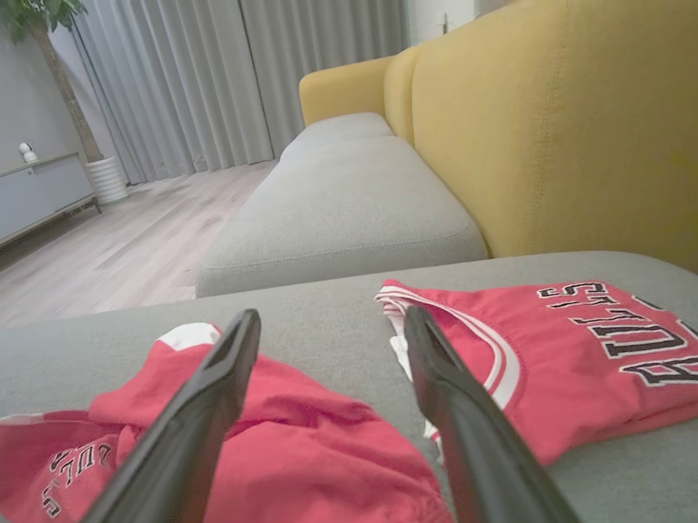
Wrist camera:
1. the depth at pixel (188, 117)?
around 352.5 centimetres
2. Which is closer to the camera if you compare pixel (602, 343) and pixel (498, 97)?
pixel (602, 343)
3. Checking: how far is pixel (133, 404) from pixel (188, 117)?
around 389.7 centimetres
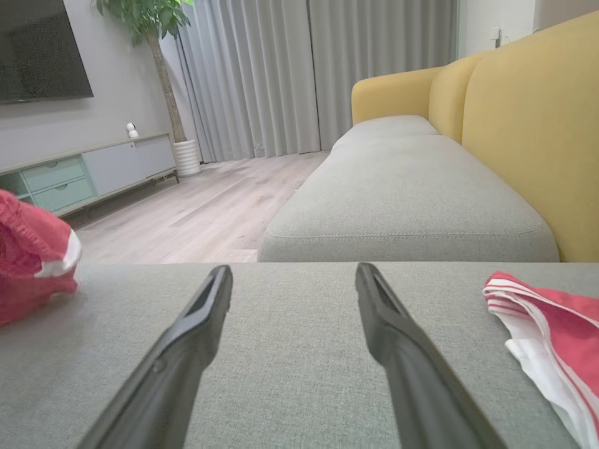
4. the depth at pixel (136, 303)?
around 37.3 centimetres
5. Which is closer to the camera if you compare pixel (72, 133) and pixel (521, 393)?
pixel (521, 393)
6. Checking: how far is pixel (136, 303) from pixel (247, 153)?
around 378.7 centimetres
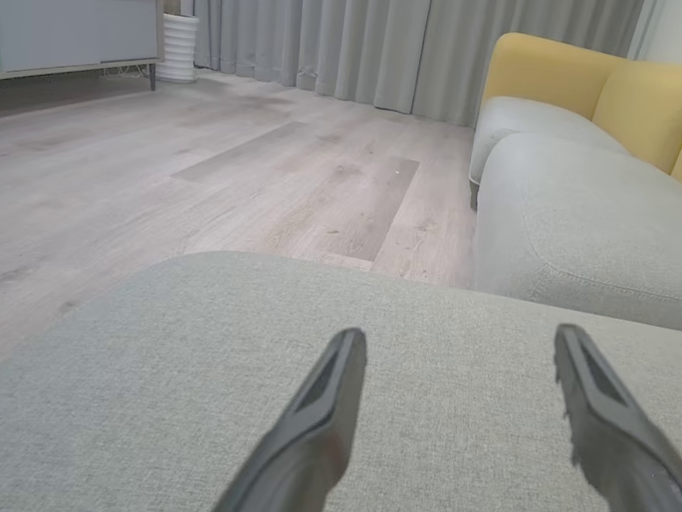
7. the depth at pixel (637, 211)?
around 80.5 centimetres
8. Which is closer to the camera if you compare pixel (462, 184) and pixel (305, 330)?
pixel (305, 330)
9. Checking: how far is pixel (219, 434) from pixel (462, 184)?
around 202.8 centimetres
